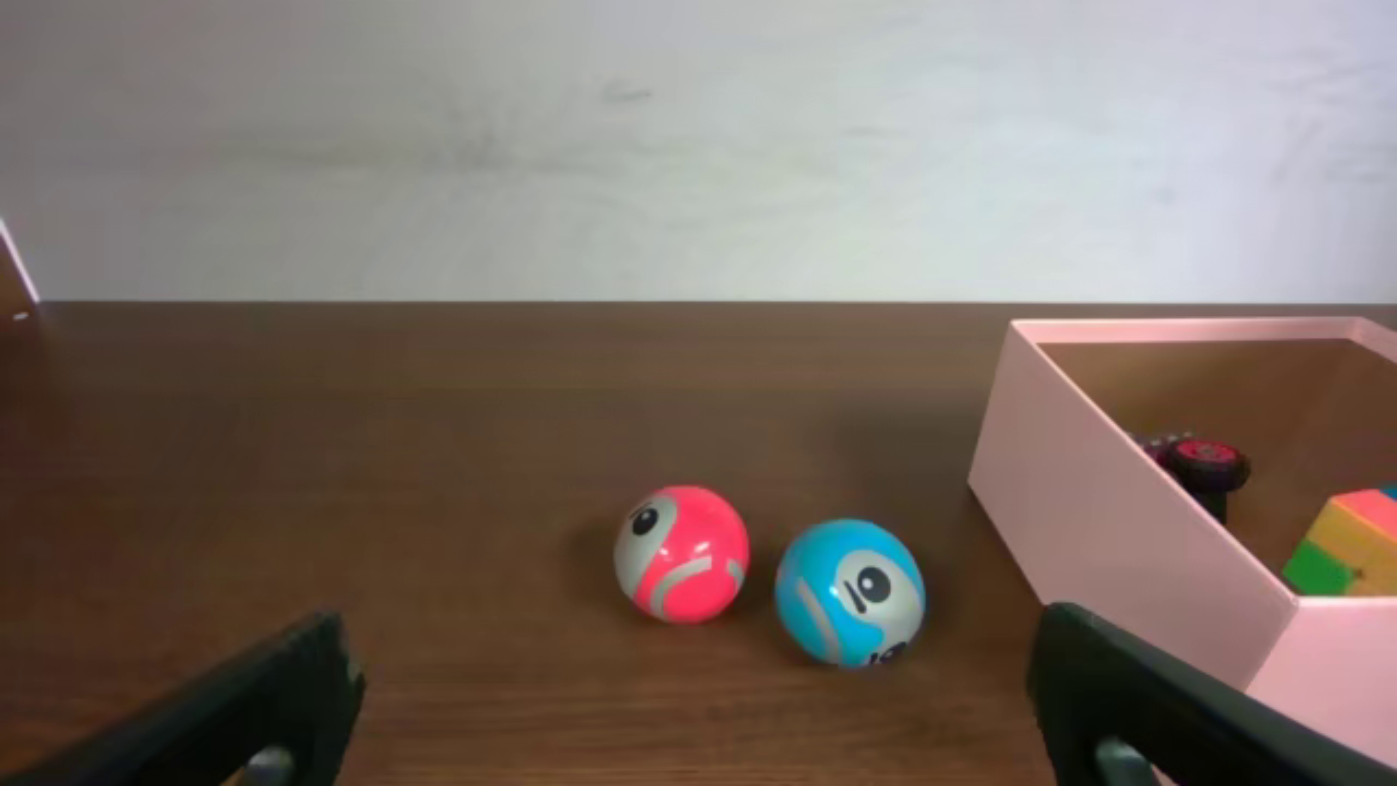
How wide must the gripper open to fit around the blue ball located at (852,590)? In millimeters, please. 57 mm.
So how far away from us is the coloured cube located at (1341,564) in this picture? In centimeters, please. 31.0 cm.
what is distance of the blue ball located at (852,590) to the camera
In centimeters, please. 26.7 cm.
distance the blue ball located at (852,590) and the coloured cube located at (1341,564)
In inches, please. 9.1 in.
